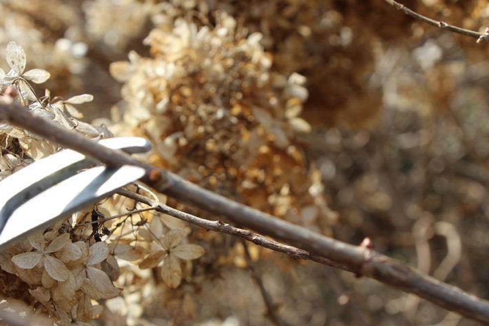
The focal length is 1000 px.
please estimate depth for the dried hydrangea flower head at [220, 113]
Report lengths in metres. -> It's about 0.490 m away.
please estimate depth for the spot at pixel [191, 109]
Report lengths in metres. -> It's about 0.500 m away.
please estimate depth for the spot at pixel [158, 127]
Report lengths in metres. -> It's about 0.498 m away.
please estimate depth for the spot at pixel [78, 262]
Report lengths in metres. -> It's about 0.399 m away.
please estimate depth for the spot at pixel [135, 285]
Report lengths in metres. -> It's about 0.495 m away.
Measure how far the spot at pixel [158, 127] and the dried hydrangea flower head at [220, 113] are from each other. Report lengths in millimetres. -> I get 32 mm.
